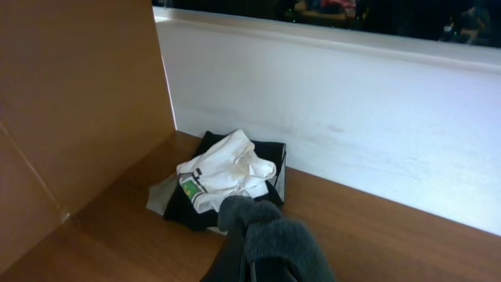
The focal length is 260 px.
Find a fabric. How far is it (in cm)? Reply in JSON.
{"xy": [227, 172], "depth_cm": 64.6}
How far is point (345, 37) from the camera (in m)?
0.523
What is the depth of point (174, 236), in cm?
57.8
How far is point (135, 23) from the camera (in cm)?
64.8
